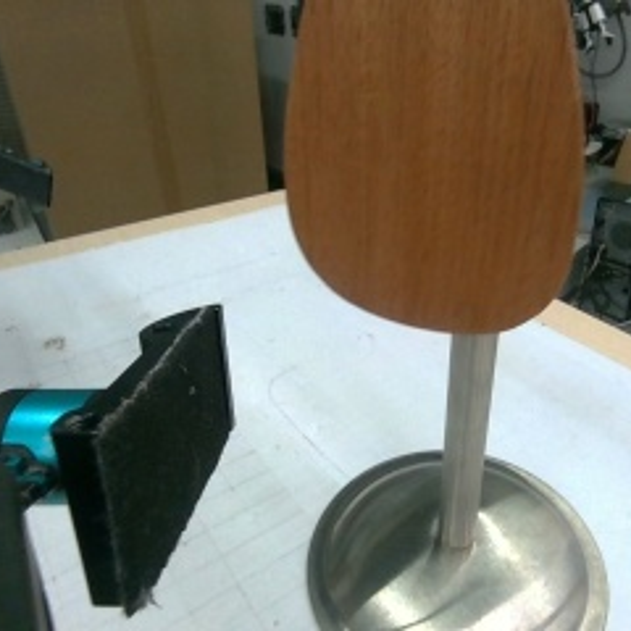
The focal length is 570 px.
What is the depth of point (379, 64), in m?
0.125
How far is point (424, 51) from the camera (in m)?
0.120
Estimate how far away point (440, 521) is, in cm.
27.6
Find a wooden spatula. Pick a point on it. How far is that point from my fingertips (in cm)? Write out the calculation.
Where the fingertips would meet: at (434, 348), depth ≈ 11.2 cm
Wooden spatula: at (432, 140), depth ≈ 12.9 cm
Forward = object depth - fingertip depth = 12.9 - 11.2 = 1.7 cm
Right of the fingertips ≈ 0.1 cm
Down from the fingertips ≈ -4.6 cm
Distance = √(forward² + right² + down²) = √(1.7² + 0.1² + (-4.6)²) = 4.9 cm
